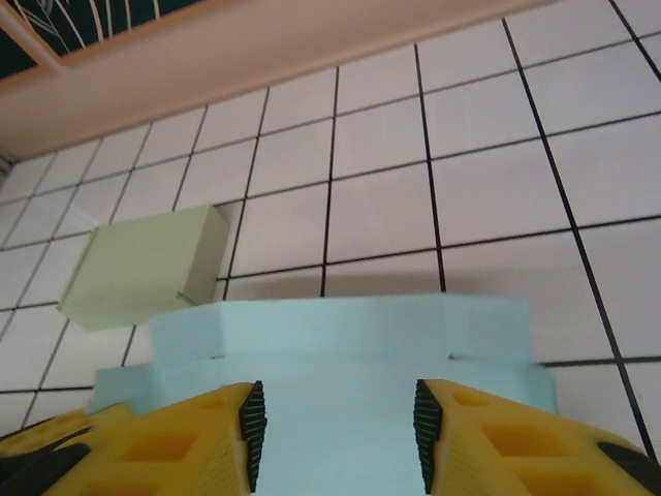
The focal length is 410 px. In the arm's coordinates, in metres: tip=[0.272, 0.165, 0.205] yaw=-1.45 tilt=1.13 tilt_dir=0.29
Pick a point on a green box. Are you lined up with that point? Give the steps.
Green box: pixel (146, 268)
Where the gripper would land if lowered straight down: (451, 492)
Gap right in the picture ≈ -0.242 m
Gap up in the picture ≈ 0.189 m
Picture right, in the arm's axes = (cos(yaw), sin(yaw)) = (cos(-1.45), sin(-1.45)) = (0.121, -0.993)
Picture up, in the arm's axes = (-sin(yaw), cos(yaw)) = (0.993, 0.121)
Move = gap right * picture right + gap up * picture up = -0.242 * (0.121, -0.993) + 0.189 * (0.993, 0.121) = (0.158, 0.263) m
New position = tip + move = (0.272, 0.165) + (0.158, 0.263) = (0.430, 0.428) m
Length of the move = sqrt(0.158^2 + 0.263^2) = 0.307 m
Lined up (within 0.02 m)? 0.307 >= 0.02, so no
